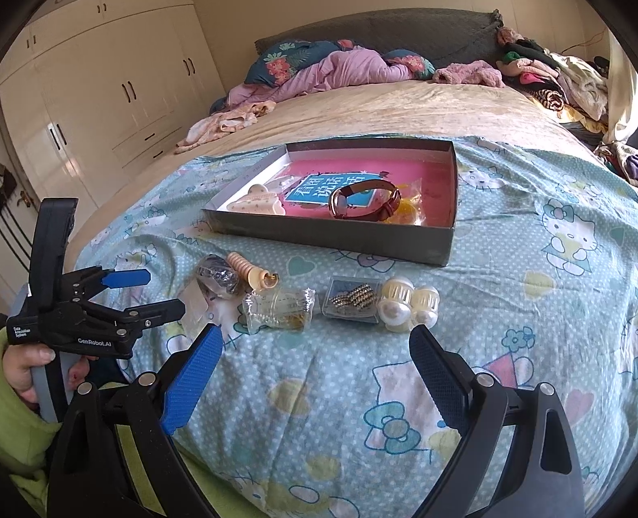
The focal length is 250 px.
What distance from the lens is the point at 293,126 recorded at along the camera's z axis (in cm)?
67.5

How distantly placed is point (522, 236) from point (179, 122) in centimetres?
281.1

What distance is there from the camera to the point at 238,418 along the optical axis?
15.4 centimetres

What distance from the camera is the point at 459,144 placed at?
1.194ft

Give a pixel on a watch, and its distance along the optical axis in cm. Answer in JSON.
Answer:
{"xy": [365, 200], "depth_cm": 29.4}

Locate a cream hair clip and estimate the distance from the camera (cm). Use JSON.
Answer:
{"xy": [259, 204], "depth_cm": 29.5}

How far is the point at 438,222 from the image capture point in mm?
237

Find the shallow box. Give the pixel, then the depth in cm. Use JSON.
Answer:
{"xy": [330, 241], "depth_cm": 24.1}

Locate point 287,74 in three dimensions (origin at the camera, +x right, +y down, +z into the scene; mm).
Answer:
(-186, -1099, 1181)

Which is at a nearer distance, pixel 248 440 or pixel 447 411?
pixel 447 411

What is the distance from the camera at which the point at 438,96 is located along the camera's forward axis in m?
0.70

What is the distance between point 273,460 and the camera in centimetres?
13.0

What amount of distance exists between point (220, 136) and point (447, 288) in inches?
43.02

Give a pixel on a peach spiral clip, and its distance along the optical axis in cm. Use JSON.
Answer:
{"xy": [253, 272], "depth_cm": 23.1}

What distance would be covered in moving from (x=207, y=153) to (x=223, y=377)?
81.8 centimetres

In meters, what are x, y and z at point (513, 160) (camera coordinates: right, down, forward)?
(0.324, -0.164, 0.298)

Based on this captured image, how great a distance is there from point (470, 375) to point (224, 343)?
7.63 inches

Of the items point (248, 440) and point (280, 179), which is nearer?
point (248, 440)

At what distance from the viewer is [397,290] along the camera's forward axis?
6.59 inches

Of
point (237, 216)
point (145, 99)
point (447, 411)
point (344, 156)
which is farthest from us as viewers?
point (145, 99)

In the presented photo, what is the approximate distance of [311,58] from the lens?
1157 millimetres
